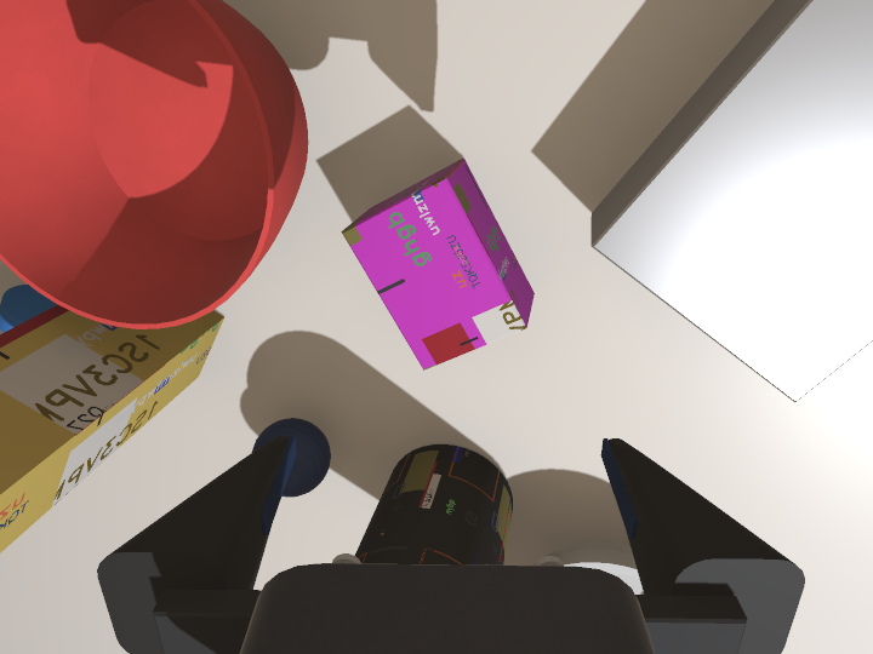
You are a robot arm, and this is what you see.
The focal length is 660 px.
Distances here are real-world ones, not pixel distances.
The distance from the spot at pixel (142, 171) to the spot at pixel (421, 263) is 150 millimetres.
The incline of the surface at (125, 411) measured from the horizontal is 90 deg.
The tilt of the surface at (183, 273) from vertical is 14 deg.
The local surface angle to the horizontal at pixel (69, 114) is 74 deg.
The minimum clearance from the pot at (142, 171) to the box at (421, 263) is 22 millimetres.
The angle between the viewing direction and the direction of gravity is 27 deg.
